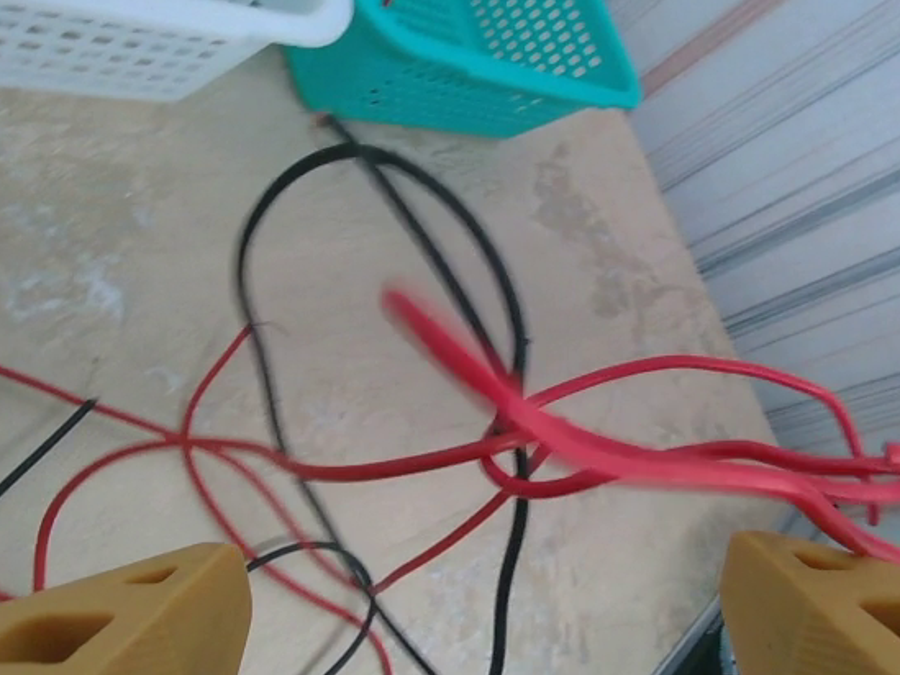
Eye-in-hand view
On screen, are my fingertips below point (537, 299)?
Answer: Yes
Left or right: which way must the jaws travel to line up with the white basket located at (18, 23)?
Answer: Left
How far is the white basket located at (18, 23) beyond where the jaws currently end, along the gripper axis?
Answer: 172 mm
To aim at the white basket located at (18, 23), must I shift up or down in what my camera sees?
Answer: Up
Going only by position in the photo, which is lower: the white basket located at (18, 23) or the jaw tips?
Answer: The jaw tips
